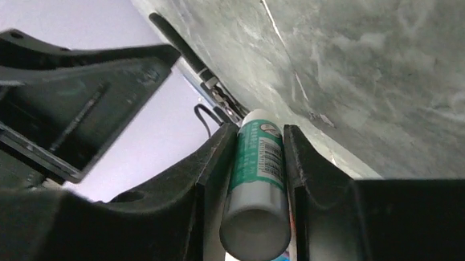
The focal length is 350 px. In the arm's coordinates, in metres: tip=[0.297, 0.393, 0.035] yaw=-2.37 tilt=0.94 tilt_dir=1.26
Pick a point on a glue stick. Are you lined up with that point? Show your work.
Glue stick: pixel (256, 191)
Spot straight below the gripper: (273, 119)
Error right in the picture ≈ 0.021 m (measured in the arm's xy plane; from this camera angle, the point appears left of the landing spot)
Error up in the picture ≈ 0.046 m (measured in the arm's xy plane; from this camera angle, the point appears below the landing spot)
Picture right, in the arm's axes = (cos(yaw), sin(yaw)) = (cos(-2.37), sin(-2.37)) = (-0.717, -0.697)
Picture up, in the arm's axes = (-sin(yaw), cos(yaw)) = (0.697, -0.717)
Move = error right × picture right + error up × picture up = 0.021 × (-0.717, -0.697) + 0.046 × (0.697, -0.717) = (0.017, -0.048) m
Target = tip + move = (0.297, 0.393) + (0.017, -0.048) = (0.314, 0.345) m
Length of the move = √(0.017² + (-0.048)²) = 0.051 m
Lined up (within 0.02 m)? 0.051 ≥ 0.02, so no
